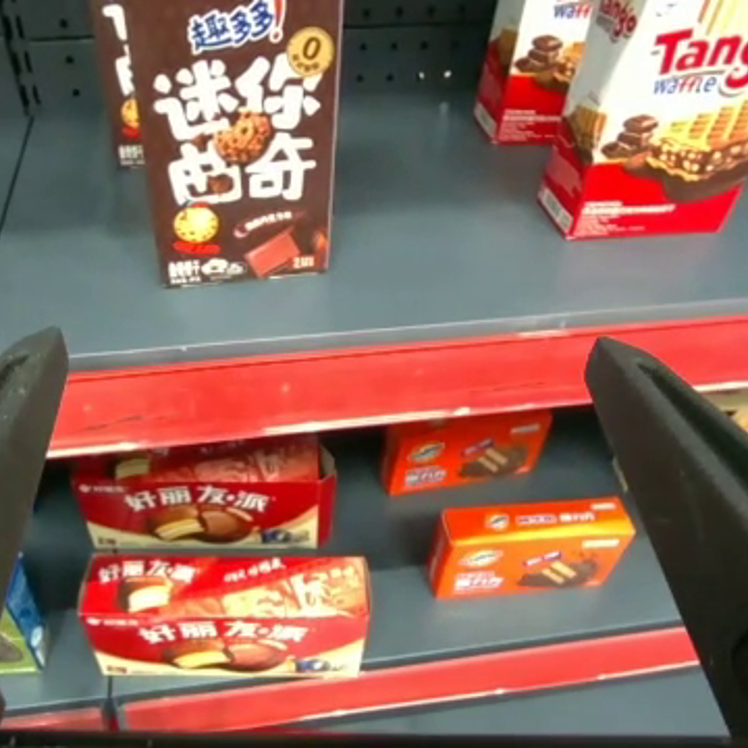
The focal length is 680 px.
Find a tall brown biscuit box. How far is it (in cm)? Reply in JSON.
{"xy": [233, 59], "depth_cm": 28.6}
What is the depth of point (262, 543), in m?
0.698
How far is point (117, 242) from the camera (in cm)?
39.4
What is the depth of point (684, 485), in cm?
9.2
